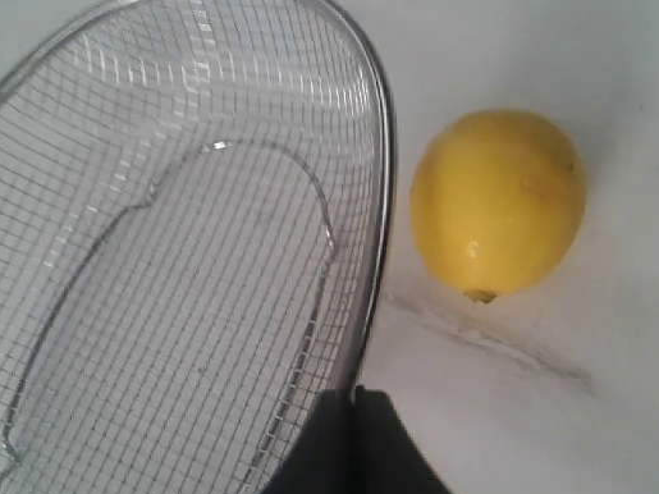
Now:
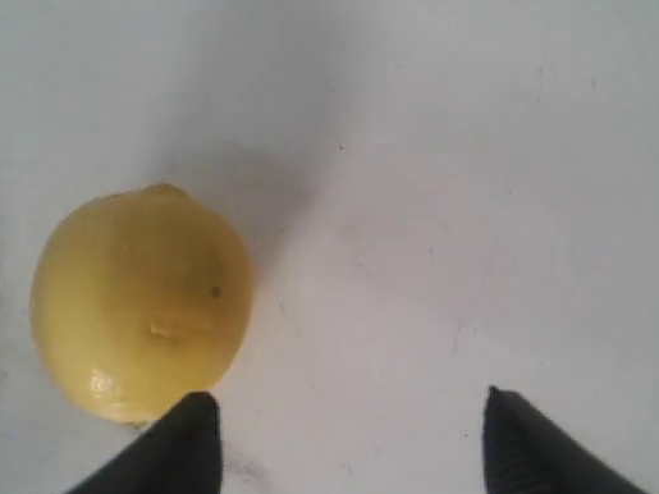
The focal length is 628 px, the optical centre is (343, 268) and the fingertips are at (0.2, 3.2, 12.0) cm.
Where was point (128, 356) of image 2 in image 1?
[504, 209]
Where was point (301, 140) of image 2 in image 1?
[606, 100]
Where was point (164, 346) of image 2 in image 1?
[533, 197]
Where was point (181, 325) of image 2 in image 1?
[545, 185]
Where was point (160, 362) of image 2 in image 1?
[528, 211]
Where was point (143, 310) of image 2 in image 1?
[519, 171]
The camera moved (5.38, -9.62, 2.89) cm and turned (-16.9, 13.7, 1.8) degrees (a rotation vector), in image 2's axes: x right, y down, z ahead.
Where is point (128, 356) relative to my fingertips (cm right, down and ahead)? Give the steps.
Same point in image 1: (504, 209)
Lens distortion: small
With the camera's turn undone = (504, 209) rotated by (16.9, -13.7, -1.8) degrees = (350, 12)
Disparity in y = 12 - 356 = -344 px
Pixels from centre = 12 - 268 = -256 px
Depth = (focal length · move down - pixels from centre · move ahead) / disparity = (628 · (-9.62) - (-256) · 2.89) / (-344) = (-6041.36 - (-739.84)) / (-344) = -5301.52 / (-344) = 15.4 cm
Right of the camera = (x - centre x) · depth / focal length = (128 - 343) · 15.4 / 628 = -5.3 cm
Down from the camera = (y - centre y) · depth / focal length = (356 - 268) · 15.4 / 628 = 2.2 cm
From the fingertips = (right, down, depth) - fingertips = (-5.3, 2.2, 15.4) - (0.2, 3.2, 12.0) = (-5.5, -1.0, 3.4) cm
Between the fingers? no
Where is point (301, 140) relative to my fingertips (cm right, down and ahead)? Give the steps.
Same point in image 1: (606, 100)
Lens distortion: small
With the camera's turn undone = (606, 100) rotated by (16.9, -13.7, -1.8) degrees = (456, -108)
Disparity in y = -108 - 140 = -248 px
Pixels from centre = -108 - 268 = -376 px
Depth = (focal length · move down - pixels from centre · move ahead) / disparity = (628 · (-9.62) - (-376) · 2.89) / (-248) = (-6041.36 - (-1086.64)) / (-248) = -4954.72 / (-248) = 20.0 cm
Right of the camera = (x - centre x) · depth / focal length = (301 - 343) · 20.0 / 628 = -1.3 cm
Down from the camera = (y - centre y) · depth / focal length = (140 - 268) · 20.0 / 628 = -4.1 cm
From the fingertips = (right, down, depth) - fingertips = (-1.3, -4.1, 20.0) - (0.2, 3.2, 12.0) = (-1.5, -7.3, 8.0) cm
Between the fingers? no
